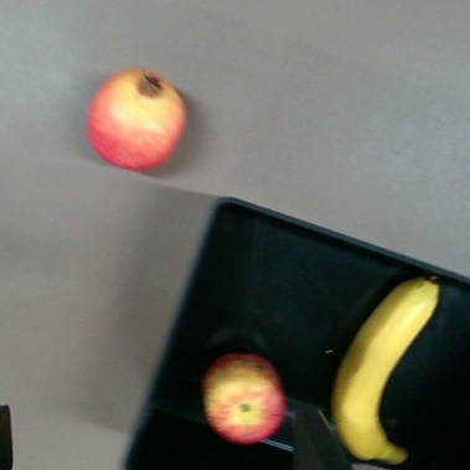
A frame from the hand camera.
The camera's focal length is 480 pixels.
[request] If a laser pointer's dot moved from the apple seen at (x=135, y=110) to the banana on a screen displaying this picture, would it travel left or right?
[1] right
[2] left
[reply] 1
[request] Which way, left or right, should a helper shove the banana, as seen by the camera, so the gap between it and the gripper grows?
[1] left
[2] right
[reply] 2
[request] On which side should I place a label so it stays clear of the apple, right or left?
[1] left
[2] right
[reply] 2
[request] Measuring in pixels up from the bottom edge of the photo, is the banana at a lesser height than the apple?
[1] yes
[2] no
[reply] 1
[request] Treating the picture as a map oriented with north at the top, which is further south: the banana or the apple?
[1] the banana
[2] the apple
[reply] 1
